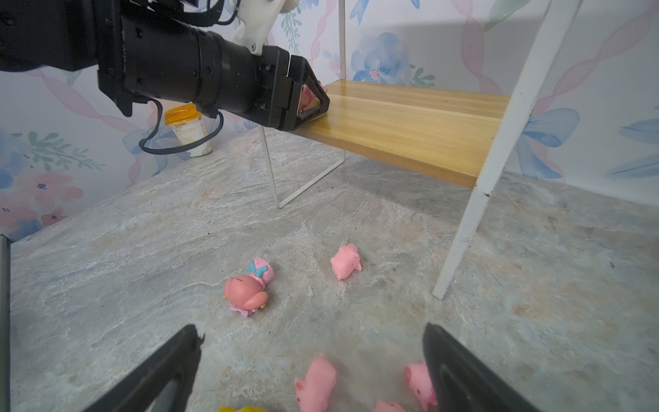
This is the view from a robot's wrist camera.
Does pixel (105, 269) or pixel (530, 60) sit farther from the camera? pixel (105, 269)
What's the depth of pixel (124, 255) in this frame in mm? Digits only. 382
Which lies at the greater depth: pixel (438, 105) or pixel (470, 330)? pixel (438, 105)
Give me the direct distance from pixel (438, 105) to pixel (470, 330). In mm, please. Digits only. 247
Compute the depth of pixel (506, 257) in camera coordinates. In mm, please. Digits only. 309
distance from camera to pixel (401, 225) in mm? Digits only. 370
